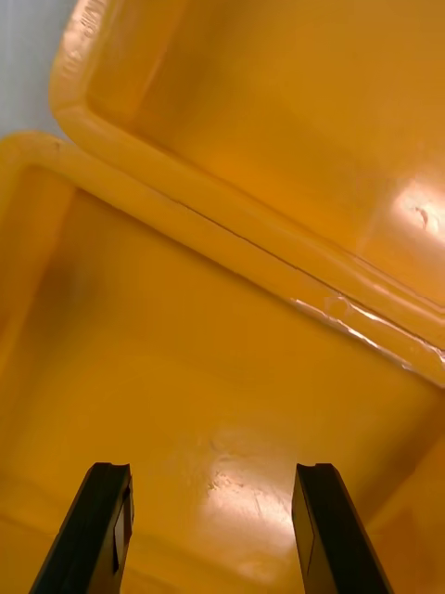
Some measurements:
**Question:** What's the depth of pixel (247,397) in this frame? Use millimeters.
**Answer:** Roughly 257 millimeters

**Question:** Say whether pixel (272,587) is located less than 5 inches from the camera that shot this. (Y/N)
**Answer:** N

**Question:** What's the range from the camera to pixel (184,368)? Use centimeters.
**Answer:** Roughly 25.3 centimeters

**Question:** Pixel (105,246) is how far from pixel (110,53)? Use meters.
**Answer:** Roughly 0.110 meters

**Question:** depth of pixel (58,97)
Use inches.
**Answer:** Roughly 5.9 inches

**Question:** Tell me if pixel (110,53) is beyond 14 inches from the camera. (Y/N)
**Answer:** N

